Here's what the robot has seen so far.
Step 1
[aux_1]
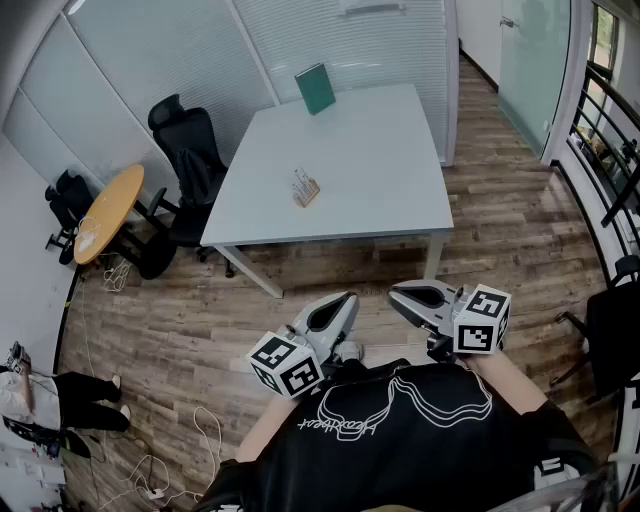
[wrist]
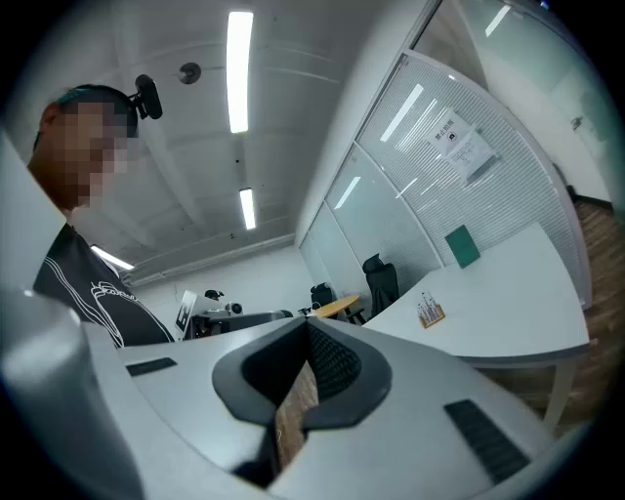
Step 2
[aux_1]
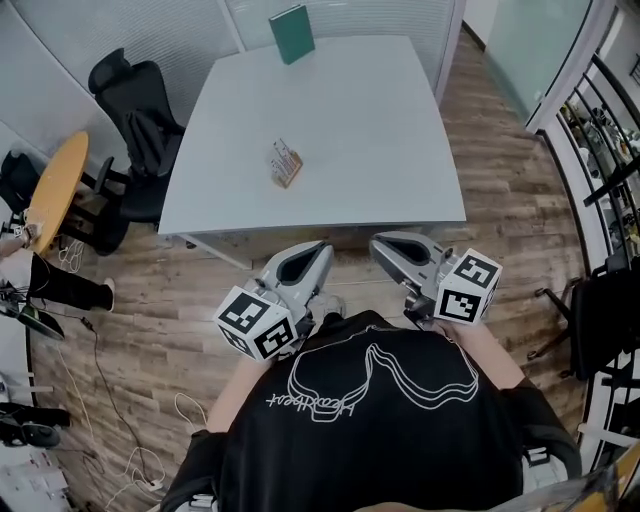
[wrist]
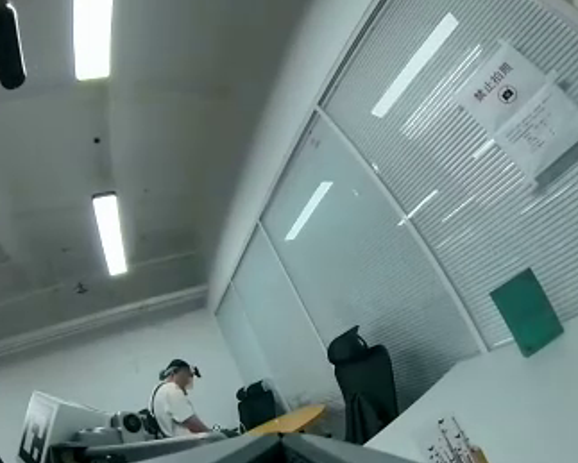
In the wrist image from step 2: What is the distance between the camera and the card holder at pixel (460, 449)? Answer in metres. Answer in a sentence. The z-distance from the camera to the card holder at pixel (460, 449) is 0.31m.
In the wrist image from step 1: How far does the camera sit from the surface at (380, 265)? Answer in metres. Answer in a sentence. The camera is separated from the surface at (380, 265) by 1.53m.
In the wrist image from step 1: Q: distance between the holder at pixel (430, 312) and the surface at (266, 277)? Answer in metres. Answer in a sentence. The holder at pixel (430, 312) and the surface at (266, 277) sit about 4.02m from each other.
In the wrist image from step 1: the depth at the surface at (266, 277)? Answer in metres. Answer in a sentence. Relative to the camera, the surface at (266, 277) sits at a depth of 4.03m.
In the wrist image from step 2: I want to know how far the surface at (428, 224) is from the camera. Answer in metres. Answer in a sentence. The surface at (428, 224) has a depth from the camera of 1.22m.
